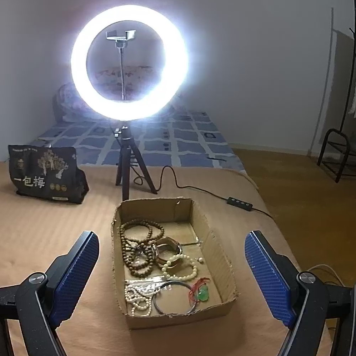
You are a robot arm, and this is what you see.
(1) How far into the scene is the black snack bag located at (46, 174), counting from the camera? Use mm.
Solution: 499 millimeters
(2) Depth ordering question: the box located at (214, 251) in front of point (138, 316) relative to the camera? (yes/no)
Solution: no
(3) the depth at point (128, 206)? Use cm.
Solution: 45.3 centimeters
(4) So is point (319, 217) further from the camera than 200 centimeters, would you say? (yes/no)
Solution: no
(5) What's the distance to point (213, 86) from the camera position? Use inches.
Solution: 64.2 inches
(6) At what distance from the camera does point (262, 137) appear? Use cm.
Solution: 186.8 centimeters
